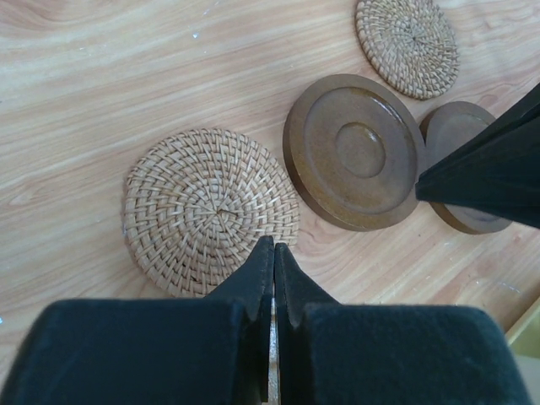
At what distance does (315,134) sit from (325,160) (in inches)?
0.71

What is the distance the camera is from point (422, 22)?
0.278m

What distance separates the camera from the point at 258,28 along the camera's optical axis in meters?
0.221

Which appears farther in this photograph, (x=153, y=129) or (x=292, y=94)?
(x=292, y=94)

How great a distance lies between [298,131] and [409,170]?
0.088 metres

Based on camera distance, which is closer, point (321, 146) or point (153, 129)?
point (153, 129)

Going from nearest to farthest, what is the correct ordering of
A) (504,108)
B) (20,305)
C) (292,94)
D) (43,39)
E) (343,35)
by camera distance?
(20,305) → (43,39) → (292,94) → (343,35) → (504,108)

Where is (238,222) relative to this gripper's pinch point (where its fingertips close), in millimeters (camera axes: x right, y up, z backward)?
(-20, 9, -37)

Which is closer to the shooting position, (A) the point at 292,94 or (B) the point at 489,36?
(A) the point at 292,94

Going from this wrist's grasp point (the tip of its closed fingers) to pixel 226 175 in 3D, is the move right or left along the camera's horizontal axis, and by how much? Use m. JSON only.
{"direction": "left", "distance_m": 0.027}

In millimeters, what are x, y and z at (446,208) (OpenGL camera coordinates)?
(126, -2, -241)

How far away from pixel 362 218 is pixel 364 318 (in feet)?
0.598

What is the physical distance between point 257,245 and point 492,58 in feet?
1.060

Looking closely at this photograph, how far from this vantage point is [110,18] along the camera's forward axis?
18.5 cm

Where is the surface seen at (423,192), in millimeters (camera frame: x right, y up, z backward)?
(82, 7, -183)

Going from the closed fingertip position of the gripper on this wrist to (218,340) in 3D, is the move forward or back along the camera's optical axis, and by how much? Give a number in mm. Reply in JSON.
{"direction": "back", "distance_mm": 114}

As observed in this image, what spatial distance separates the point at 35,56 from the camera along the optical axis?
0.168 metres

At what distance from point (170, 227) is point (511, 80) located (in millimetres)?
348

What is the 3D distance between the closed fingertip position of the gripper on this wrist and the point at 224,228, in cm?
4.3

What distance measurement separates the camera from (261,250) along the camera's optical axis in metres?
0.125

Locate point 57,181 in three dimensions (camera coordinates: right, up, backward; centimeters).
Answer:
(-10.7, 1.2, -16.1)

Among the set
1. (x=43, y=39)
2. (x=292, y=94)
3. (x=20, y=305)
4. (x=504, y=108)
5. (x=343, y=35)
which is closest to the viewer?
(x=20, y=305)

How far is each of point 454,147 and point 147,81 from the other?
0.741ft

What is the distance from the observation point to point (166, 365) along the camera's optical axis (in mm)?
30

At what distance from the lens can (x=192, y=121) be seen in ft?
0.630

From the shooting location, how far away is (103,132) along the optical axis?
0.173 m

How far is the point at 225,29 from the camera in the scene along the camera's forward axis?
21.2 centimetres
